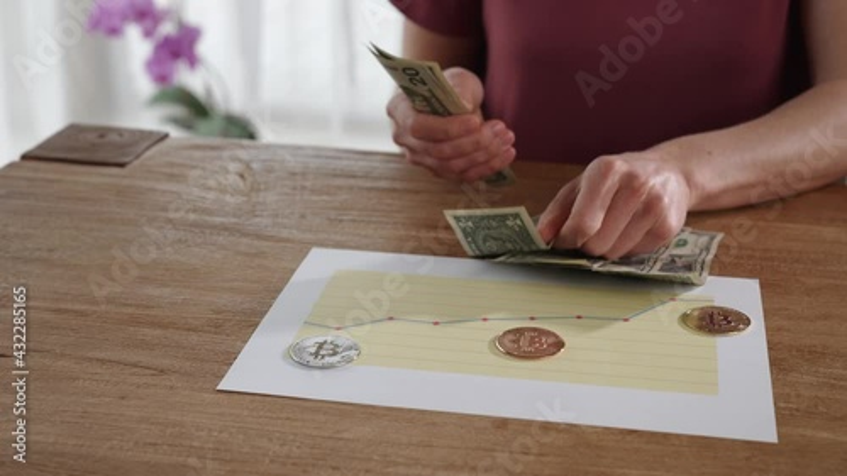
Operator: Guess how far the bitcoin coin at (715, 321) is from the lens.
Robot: 1052 mm, roughly.
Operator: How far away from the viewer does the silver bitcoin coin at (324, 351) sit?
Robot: Approximately 1015 mm.
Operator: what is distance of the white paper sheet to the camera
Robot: About 966 mm.
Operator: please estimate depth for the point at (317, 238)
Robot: The point at (317, 238) sits about 1182 mm away.
